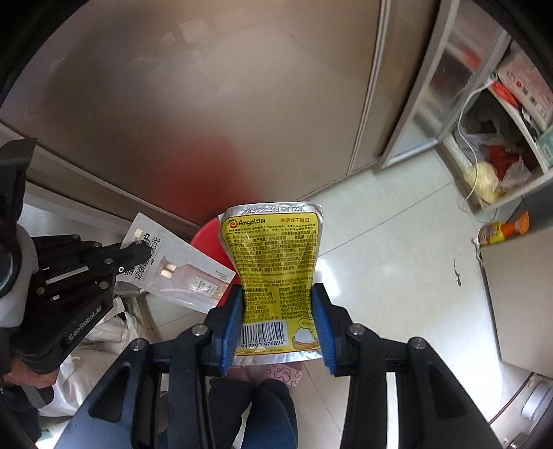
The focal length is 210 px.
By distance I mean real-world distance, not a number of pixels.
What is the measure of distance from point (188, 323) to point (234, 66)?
2.295ft

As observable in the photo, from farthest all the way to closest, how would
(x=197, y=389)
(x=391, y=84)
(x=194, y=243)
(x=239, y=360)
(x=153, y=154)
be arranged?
1. (x=194, y=243)
2. (x=391, y=84)
3. (x=153, y=154)
4. (x=239, y=360)
5. (x=197, y=389)

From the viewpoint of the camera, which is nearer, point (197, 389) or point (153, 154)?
point (197, 389)

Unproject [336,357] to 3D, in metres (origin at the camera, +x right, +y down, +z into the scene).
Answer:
(0.020, 0.042, 0.062)

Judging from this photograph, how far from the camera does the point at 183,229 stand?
41.0 centimetres

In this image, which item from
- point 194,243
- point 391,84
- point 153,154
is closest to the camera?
point 153,154

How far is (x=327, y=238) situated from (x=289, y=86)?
1.468 feet

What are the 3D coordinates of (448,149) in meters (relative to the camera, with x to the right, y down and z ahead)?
(0.578, -0.297, 0.493)

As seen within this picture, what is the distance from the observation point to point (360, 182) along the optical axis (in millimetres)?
598

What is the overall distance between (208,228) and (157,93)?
0.921ft

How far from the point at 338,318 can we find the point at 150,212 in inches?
12.75

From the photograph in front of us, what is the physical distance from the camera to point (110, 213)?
237 millimetres

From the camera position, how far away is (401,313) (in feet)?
1.668

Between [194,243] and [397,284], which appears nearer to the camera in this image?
[194,243]

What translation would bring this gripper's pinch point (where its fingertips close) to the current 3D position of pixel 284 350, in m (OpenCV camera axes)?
(0.002, 0.022, -0.032)

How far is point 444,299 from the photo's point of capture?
1.594ft

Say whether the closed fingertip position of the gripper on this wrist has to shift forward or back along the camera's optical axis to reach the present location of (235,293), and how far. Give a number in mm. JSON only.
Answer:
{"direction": "back", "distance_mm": 25}

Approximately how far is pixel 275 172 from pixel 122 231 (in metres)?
0.292

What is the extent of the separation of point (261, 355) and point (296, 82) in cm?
26.3

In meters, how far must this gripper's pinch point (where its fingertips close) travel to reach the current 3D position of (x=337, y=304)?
0.478

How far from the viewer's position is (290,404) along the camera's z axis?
16.59 inches

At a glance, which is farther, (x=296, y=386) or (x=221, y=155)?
(x=296, y=386)

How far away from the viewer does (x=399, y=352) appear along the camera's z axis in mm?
62

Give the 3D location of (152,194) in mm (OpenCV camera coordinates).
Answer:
(-183, -61, 260)

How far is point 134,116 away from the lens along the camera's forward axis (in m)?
0.140

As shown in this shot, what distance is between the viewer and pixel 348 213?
58.9 cm

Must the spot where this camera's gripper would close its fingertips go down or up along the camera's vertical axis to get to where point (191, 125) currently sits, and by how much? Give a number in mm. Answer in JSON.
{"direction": "up", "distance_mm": 160}
